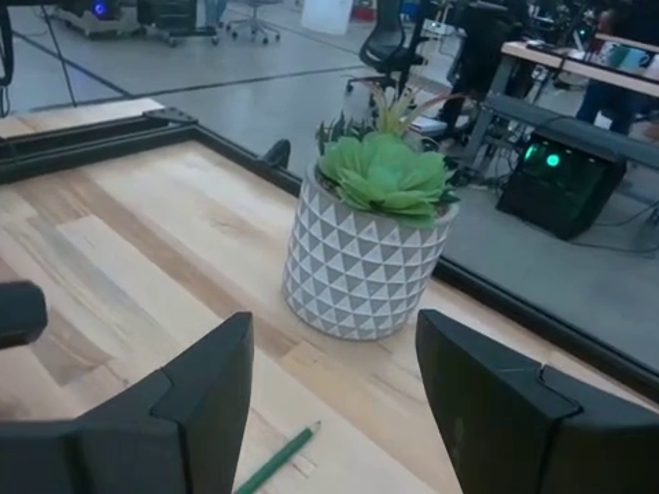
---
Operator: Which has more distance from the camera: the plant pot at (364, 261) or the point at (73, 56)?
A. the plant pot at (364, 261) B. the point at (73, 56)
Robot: B.
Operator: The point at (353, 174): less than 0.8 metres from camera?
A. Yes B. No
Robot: A.
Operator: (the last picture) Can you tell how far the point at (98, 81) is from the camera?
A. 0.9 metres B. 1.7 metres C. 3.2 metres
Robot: C.
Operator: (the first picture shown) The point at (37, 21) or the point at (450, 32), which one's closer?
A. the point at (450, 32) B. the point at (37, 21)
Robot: A.
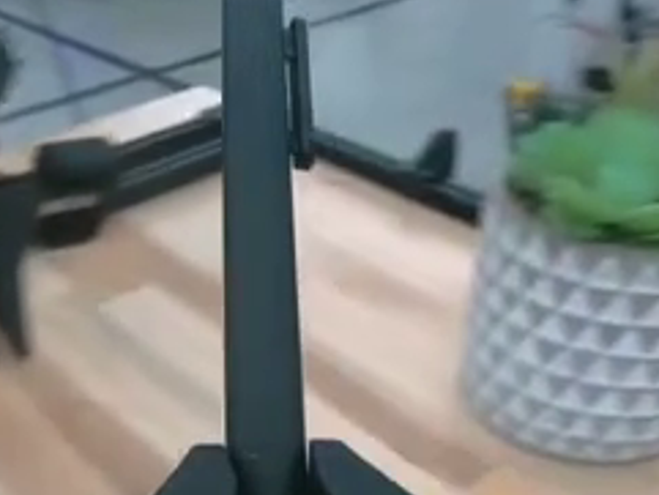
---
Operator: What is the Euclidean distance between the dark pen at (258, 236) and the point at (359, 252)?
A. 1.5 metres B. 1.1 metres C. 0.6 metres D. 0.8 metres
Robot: C.
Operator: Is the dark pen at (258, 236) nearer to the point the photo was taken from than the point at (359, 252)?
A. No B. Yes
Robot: B.
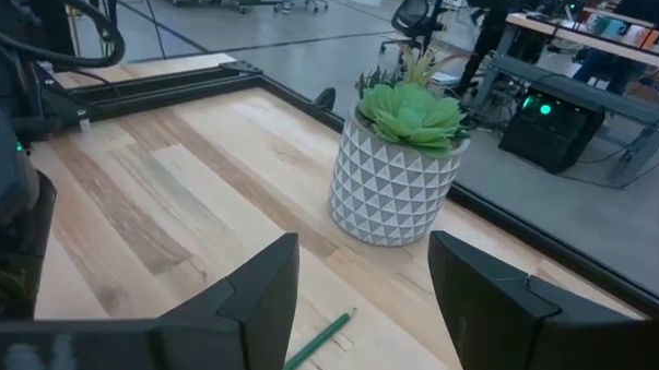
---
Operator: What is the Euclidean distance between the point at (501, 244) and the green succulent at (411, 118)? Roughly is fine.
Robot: 0.2 metres
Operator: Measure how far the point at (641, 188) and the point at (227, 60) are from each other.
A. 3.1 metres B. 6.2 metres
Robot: A.
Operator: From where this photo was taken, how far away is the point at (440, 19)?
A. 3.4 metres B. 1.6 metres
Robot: A.
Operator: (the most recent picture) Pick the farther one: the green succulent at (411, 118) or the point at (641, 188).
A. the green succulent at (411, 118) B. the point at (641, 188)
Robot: B.
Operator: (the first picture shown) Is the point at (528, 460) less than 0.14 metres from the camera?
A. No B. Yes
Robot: B.
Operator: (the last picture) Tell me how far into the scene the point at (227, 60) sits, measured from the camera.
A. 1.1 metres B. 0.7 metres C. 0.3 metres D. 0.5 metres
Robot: B.
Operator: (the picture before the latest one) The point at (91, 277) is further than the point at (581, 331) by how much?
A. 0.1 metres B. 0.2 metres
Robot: B.
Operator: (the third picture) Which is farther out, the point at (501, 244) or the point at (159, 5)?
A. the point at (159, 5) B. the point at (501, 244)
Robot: A.
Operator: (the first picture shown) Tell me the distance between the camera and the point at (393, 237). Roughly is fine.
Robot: 0.3 metres
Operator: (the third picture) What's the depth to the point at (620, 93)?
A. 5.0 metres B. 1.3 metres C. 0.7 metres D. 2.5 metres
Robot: D.
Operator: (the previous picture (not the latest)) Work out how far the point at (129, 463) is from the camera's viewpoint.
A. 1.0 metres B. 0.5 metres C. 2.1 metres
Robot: B.
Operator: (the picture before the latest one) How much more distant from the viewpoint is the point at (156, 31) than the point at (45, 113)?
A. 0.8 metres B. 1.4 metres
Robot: A.
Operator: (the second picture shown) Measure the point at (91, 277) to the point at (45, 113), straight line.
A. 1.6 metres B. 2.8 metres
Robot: B.
